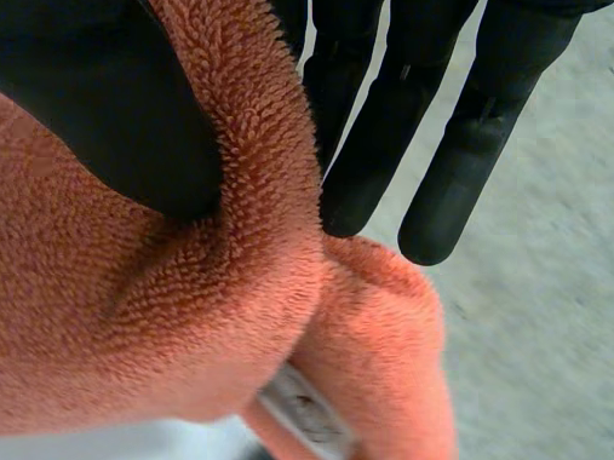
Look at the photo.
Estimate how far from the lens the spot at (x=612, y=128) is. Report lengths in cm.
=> 58.3 cm
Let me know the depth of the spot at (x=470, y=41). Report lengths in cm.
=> 64.8 cm
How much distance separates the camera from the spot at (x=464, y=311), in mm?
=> 671 mm
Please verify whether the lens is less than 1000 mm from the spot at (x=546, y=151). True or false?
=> True
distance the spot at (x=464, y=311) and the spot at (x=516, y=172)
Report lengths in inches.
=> 7.8 in
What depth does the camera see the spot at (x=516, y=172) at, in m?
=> 0.632 m
